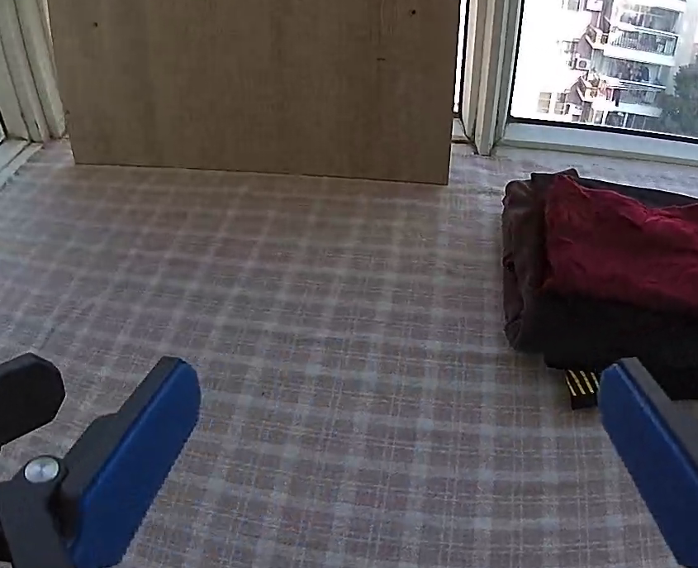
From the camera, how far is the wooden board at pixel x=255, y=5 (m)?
The depth is 0.502 m.

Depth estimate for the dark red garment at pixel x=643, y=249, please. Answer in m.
Its depth is about 0.391 m.

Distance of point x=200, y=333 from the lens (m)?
Around 0.455 m.

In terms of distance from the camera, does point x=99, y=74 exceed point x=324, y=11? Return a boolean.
true

